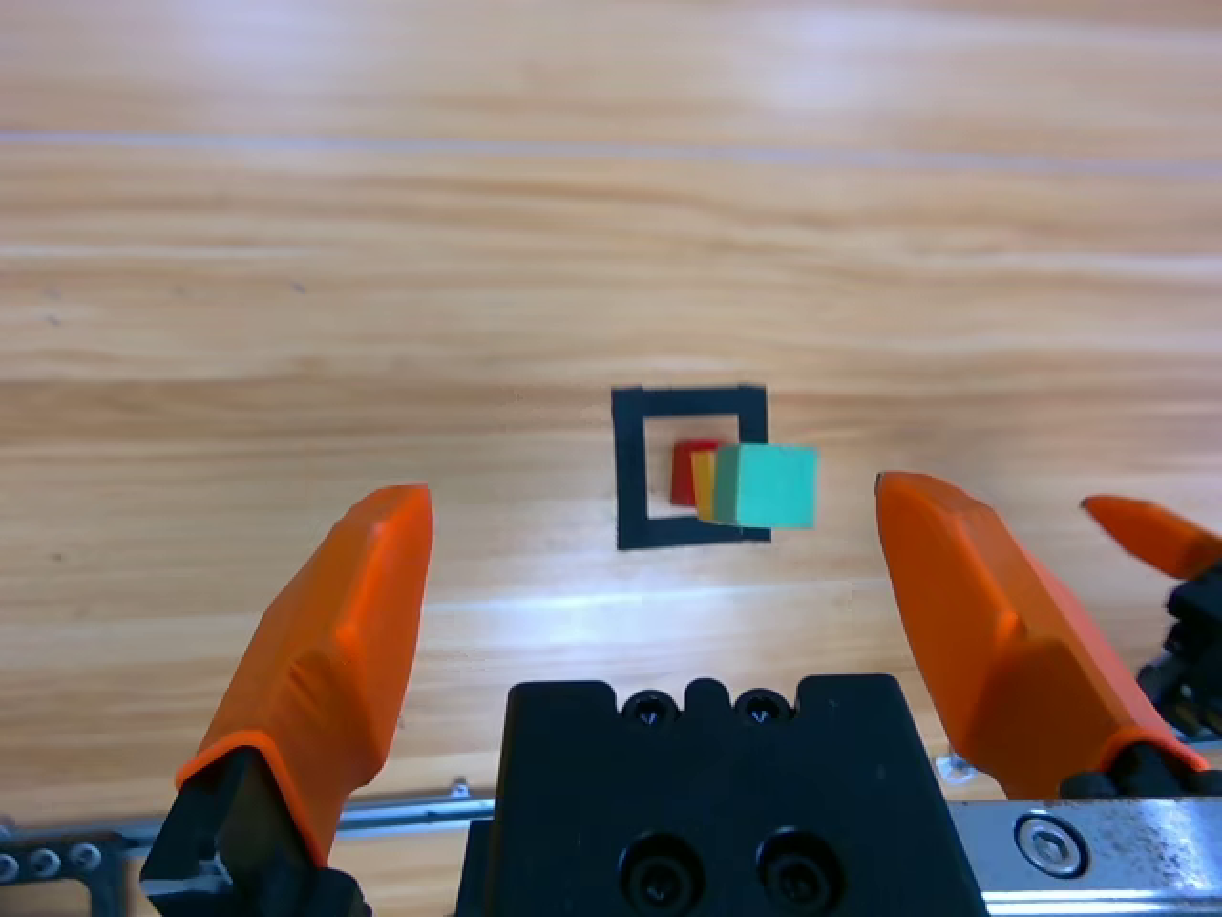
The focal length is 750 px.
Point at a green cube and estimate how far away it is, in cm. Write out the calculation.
Pixel: (766, 482)
Endpoints: (714, 483), (813, 488)
Apparent span = √((813 − 714)² + (488 − 483)²) = 99 px
True span ≈ 5.0 cm
Distance from the camera = focal length × true span / apparent span = 750 × 5.0 / 99 = 37.9 cm
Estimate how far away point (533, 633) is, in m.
0.462
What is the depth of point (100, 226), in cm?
43.4
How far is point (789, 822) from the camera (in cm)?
6.6
